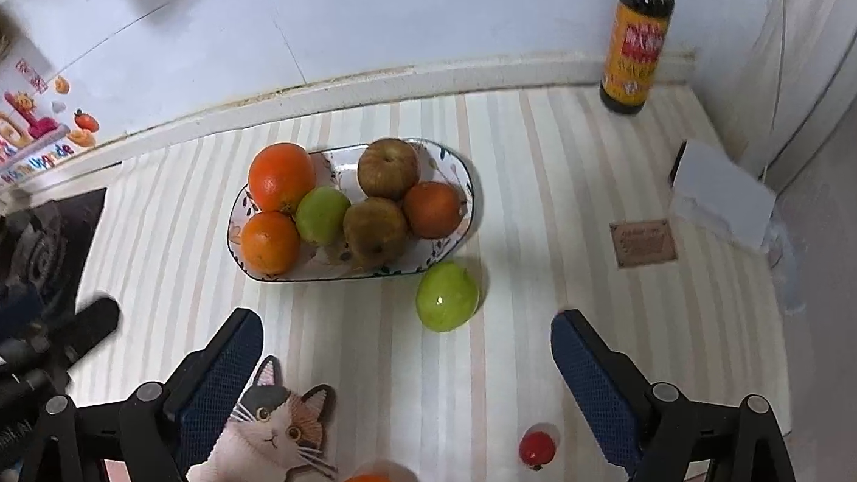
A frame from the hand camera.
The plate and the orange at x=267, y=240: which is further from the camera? The plate.
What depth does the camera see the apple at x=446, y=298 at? 29.7 cm.
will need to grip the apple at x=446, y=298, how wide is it 5.5 cm.
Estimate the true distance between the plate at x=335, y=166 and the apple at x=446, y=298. 21.1 cm.
